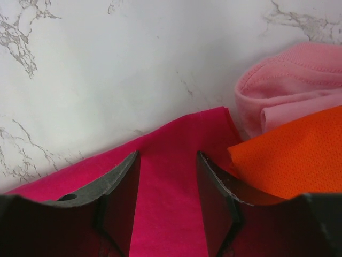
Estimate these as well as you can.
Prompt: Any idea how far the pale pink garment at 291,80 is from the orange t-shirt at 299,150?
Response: 4.7 centimetres.

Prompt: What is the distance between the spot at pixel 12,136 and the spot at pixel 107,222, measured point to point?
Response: 17.7 centimetres.

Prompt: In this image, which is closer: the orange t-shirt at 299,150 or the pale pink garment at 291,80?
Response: The orange t-shirt.

